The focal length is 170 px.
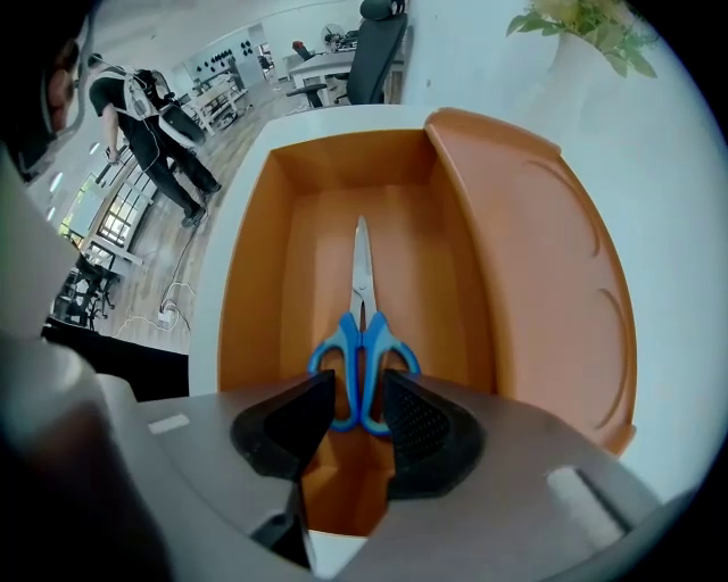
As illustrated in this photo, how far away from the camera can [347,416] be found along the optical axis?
105 millimetres

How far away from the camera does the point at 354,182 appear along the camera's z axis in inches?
5.60

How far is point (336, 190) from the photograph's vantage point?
14.9 centimetres

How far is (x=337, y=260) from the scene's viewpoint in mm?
131

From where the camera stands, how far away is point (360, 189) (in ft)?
0.483

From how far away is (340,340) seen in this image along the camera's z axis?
0.107 meters

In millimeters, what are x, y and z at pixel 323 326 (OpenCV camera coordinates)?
(-27, 27, 119)

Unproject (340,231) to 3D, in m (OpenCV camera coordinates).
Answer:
(-0.017, -0.048, 0.138)

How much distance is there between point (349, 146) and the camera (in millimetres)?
108

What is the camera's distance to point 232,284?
0.082m

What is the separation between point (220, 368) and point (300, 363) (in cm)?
5.6

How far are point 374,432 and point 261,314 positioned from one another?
114mm

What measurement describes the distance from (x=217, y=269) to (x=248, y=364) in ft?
0.388

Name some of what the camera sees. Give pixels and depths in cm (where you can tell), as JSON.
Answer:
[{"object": "person", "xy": [154, 115]}, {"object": "orange box", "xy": [263, 297], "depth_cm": 10.7}]

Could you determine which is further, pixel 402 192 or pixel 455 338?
pixel 402 192

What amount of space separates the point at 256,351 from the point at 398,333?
3.70 inches

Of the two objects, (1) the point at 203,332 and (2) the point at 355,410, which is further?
(1) the point at 203,332

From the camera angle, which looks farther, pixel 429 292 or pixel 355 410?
pixel 429 292
